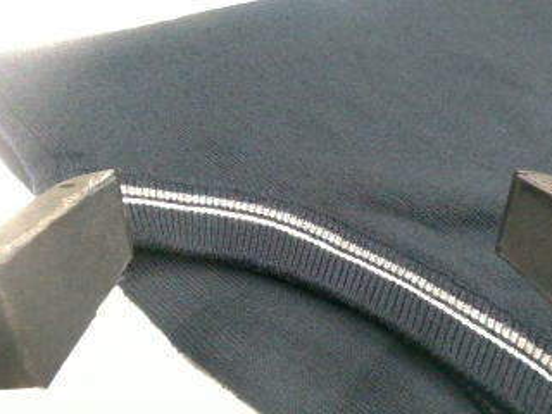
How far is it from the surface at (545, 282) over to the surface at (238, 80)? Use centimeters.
Roughly 16.6 centimeters.
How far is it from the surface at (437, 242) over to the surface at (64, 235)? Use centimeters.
Roughly 12.7 centimeters.
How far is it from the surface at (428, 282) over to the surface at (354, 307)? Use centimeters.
Roughly 2.2 centimeters.
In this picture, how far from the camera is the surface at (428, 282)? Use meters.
Roughly 0.102 meters.
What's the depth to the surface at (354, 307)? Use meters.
Roughly 0.106 meters.
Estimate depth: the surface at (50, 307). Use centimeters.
Roughly 6.6 centimeters.
